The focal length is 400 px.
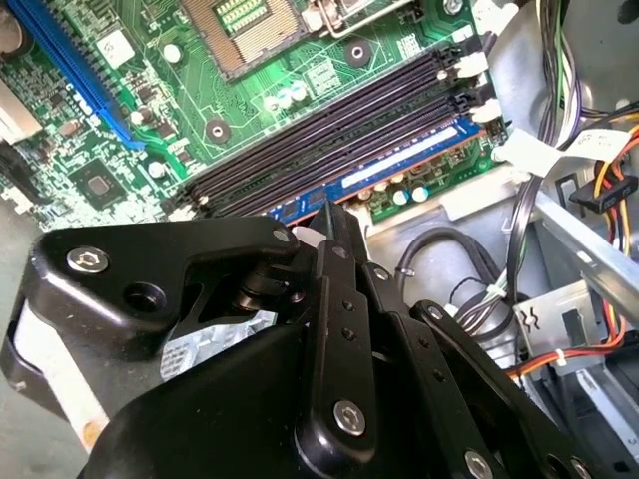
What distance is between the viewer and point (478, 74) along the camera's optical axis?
0.17 meters

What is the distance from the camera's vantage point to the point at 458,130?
17.0 centimetres

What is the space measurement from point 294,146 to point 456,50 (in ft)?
0.27

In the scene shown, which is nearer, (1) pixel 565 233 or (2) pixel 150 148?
(1) pixel 565 233

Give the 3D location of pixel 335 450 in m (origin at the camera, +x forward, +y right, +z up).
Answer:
(0.059, 0.003, -0.032)

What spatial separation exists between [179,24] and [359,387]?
0.560ft

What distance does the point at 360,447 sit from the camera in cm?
6.0

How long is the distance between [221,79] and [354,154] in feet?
0.23

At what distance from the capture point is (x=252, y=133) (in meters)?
0.19

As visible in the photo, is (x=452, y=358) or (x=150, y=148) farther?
(x=150, y=148)

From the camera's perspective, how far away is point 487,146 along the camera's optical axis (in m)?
0.20

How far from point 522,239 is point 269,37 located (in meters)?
0.15

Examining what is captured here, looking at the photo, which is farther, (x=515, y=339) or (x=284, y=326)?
(x=515, y=339)

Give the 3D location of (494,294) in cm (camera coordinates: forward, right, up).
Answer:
(19.9, 8.9, -2.8)

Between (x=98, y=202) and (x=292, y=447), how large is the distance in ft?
0.64

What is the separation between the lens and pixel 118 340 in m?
0.06

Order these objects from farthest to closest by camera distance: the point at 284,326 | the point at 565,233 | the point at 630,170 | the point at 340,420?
1. the point at 630,170
2. the point at 565,233
3. the point at 284,326
4. the point at 340,420

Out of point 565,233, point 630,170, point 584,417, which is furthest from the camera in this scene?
point 584,417

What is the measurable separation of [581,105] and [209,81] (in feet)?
0.56

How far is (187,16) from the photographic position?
6.62 inches

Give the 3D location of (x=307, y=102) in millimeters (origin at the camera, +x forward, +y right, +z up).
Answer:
(186, -5, 65)

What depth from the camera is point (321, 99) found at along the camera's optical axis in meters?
0.19

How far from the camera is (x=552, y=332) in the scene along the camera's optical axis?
198mm
